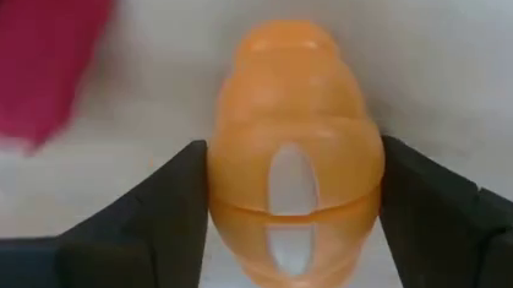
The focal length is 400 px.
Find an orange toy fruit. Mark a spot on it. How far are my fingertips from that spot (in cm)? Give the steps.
Where the fingertips would meet: at (290, 152), depth ≈ 10.9 cm
Orange toy fruit: at (295, 152), depth ≈ 8.3 cm
Ahead = object depth − fingertip depth = 8.3 − 10.9 = -2.6 cm
Right of the fingertips ≈ -0.1 cm
Down from the fingertips ≈ -0.4 cm
Distance = √(ahead² + right² + down²) = √((-2.6)² + (-0.1)² + (-0.4)²) = 2.6 cm
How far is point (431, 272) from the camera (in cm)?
7.5
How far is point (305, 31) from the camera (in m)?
0.10
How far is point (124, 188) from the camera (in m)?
0.13
